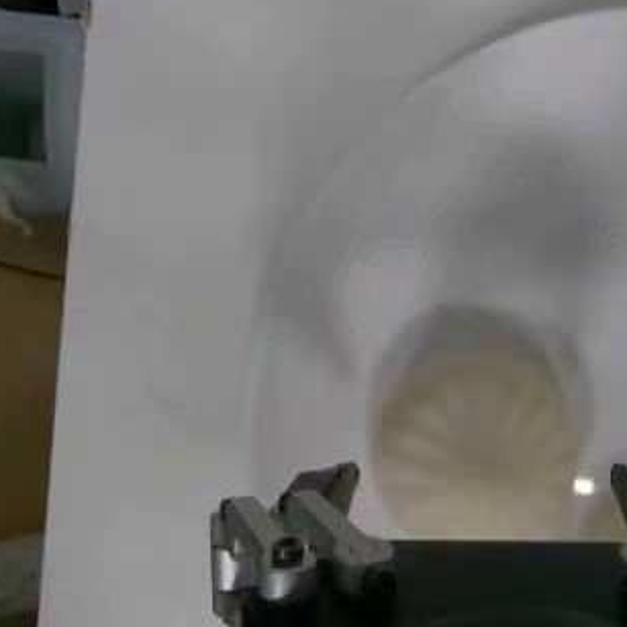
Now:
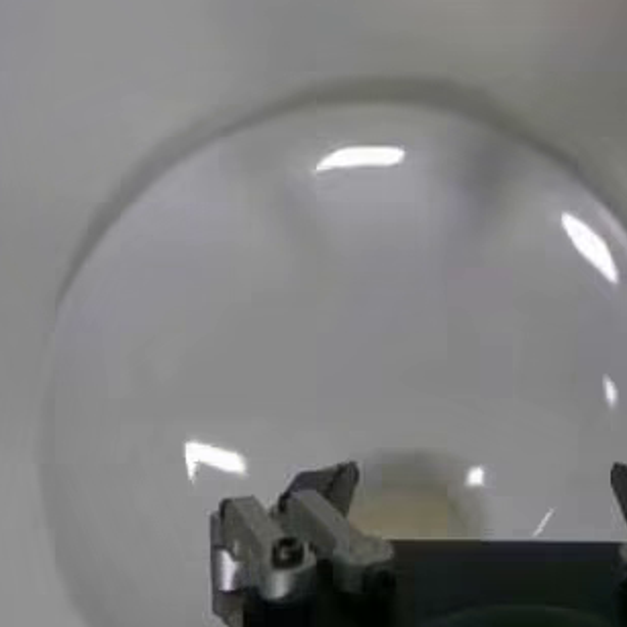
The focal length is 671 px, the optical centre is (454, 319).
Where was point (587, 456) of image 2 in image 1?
out of view
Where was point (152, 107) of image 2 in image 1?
[371, 27]
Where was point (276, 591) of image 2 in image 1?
on the gripper
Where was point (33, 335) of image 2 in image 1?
[239, 299]
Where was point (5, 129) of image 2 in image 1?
[209, 60]
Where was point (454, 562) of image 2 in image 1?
on the gripper
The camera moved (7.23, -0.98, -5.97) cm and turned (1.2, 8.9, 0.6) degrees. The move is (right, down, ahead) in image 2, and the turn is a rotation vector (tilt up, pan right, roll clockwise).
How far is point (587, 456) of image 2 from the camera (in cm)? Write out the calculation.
In image 1: out of view, so can't triangulate
Estimated depth ~ 36.0 cm
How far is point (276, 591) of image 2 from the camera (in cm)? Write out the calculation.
In image 1: it moves with the camera, so can't triangulate
Estimated depth ~ 14.1 cm
